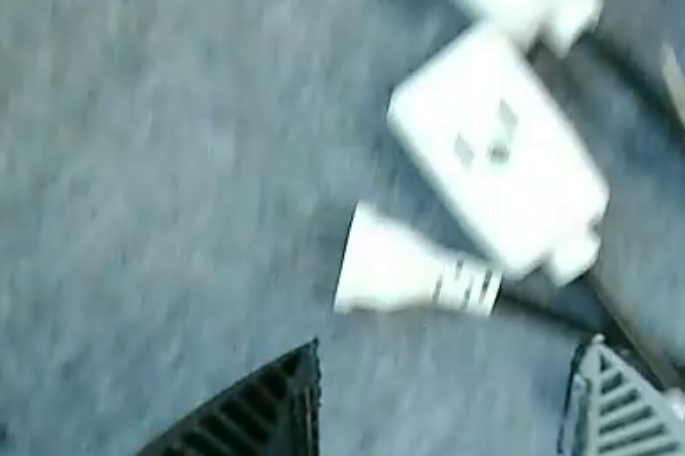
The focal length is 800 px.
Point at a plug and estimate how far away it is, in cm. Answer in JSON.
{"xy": [414, 278], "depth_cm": 19.5}
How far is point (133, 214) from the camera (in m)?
0.218
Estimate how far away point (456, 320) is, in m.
0.201
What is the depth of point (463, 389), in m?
0.201
